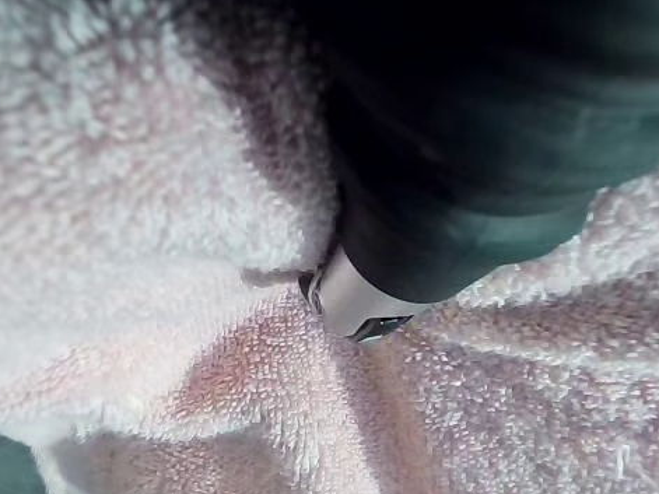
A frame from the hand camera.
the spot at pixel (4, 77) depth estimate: 73 millimeters
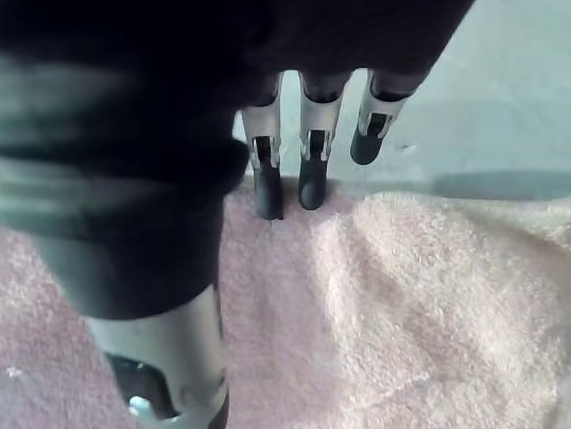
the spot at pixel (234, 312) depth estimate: 161 millimeters
